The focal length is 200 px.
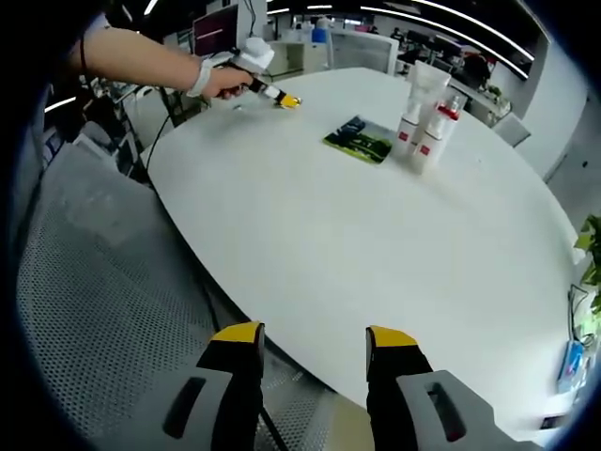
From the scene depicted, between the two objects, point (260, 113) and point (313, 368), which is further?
point (260, 113)

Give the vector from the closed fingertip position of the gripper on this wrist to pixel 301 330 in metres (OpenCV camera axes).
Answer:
(-0.022, 0.039, 0.054)

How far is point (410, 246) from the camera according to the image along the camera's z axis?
9.06 inches

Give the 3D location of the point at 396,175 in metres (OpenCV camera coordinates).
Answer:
(0.137, -0.099, 0.295)

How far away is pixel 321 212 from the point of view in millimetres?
252

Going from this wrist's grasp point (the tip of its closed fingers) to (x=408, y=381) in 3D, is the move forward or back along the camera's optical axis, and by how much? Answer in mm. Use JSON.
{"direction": "back", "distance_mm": 80}

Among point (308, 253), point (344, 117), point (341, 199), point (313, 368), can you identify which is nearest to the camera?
point (313, 368)

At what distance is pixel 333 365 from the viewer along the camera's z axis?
162mm

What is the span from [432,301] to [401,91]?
782 mm

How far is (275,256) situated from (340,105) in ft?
1.41

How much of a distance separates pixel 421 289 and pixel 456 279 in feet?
0.21

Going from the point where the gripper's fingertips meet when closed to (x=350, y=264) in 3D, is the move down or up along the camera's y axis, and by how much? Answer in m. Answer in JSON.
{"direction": "up", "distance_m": 0.023}

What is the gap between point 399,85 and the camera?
0.63m

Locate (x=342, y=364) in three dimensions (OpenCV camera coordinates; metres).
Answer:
(0.029, 0.126, 0.164)

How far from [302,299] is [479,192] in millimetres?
402

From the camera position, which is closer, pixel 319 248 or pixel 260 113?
pixel 319 248

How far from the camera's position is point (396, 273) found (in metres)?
0.21

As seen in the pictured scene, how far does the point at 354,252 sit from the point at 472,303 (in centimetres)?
18.3

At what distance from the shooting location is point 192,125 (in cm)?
39.5

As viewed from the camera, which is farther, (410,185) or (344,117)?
(344,117)

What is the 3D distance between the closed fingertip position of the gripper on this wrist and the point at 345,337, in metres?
0.07

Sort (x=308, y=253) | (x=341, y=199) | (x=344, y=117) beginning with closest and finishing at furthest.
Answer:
(x=308, y=253) → (x=341, y=199) → (x=344, y=117)

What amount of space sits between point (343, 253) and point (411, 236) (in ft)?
0.32

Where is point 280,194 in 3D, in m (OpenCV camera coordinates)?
(-0.045, -0.055, 0.266)

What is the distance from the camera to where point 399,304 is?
194 mm

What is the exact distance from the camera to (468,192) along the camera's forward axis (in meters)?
0.29

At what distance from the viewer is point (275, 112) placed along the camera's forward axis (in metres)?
0.40
